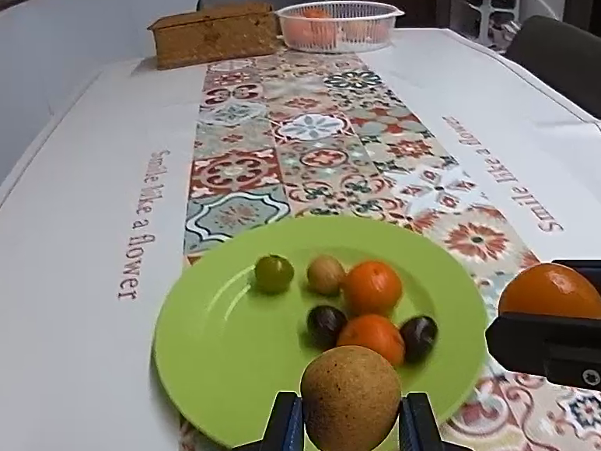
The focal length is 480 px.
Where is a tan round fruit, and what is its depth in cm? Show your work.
Location: (349, 389)
Endpoints: (302, 402), (399, 402)
Span in the image = 399 - 302 = 97 px
Real span ≈ 2.4 cm
Distance from the camera = focal length * real span / span in the image = 480 * 2.4 / 97 = 11.9 cm
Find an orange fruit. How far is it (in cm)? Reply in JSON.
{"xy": [548, 288], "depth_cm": 13.6}
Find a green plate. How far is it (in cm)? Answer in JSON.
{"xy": [228, 344], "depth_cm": 30.8}
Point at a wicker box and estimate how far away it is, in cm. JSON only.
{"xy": [232, 32], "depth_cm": 84.3}
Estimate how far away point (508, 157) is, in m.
0.52
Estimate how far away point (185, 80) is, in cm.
78.4
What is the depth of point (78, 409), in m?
0.27
